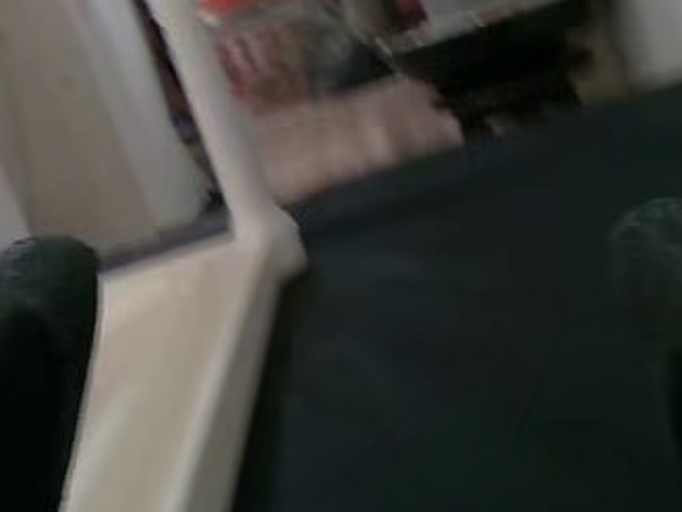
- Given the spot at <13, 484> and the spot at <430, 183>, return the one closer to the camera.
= spot at <13, 484>
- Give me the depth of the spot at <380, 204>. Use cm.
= 76.0
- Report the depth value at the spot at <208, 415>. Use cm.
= 40.7
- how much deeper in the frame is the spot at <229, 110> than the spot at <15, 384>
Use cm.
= 54.1
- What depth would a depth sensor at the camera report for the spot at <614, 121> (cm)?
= 77.7
